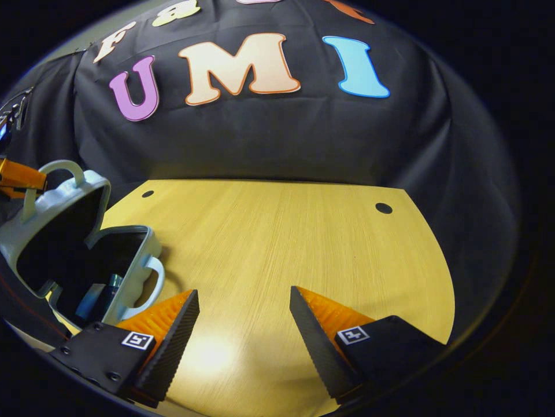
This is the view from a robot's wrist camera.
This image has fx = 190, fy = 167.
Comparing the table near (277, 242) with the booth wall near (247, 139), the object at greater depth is the booth wall.
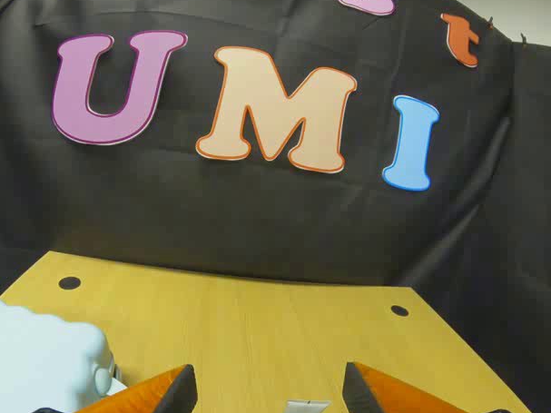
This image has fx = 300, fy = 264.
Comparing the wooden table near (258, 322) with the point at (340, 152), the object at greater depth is the point at (340, 152).
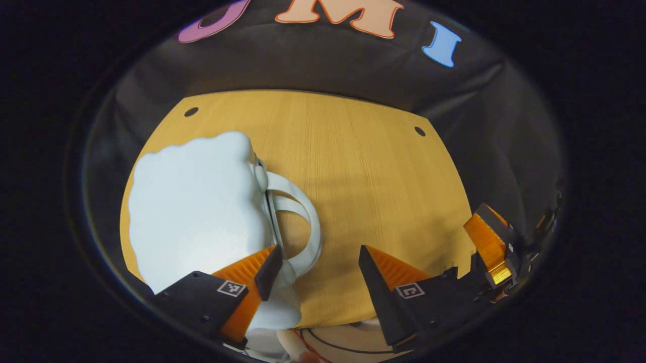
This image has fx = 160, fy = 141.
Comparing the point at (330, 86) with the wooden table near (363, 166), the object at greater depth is the point at (330, 86).
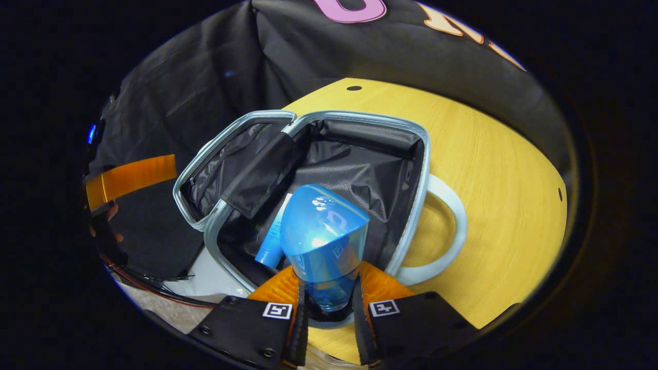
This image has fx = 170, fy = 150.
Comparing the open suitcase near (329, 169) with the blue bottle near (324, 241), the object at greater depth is the open suitcase.
